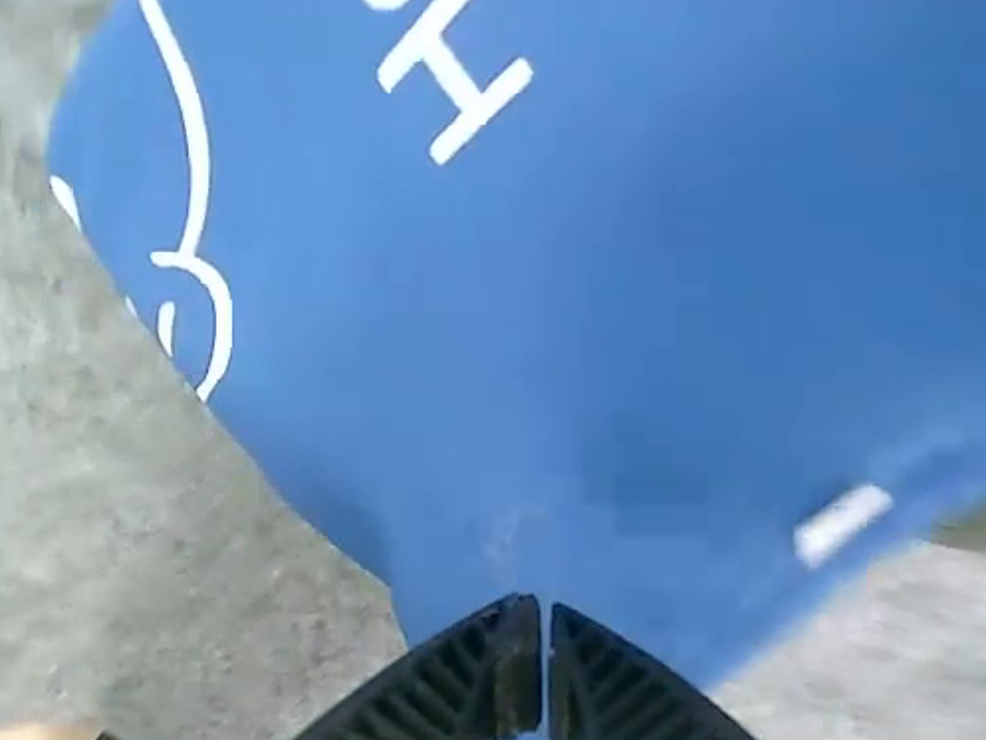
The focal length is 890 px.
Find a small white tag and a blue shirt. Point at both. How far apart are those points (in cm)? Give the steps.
Small white tag: at (844, 518), depth ≈ 14.1 cm
Blue shirt: at (641, 258), depth ≈ 13.6 cm
Difference across the image ≈ 5.1 cm
Depth difference = 14.1 - 13.6 = 0.5 cm
Straight-line distance = sqrt(difference across the image^2 + depth difference^2) = sqrt(5.1^2 + 0.5^2) = 5.1 cm
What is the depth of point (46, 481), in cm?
21.9
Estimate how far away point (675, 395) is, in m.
0.143
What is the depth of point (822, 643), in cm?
24.3
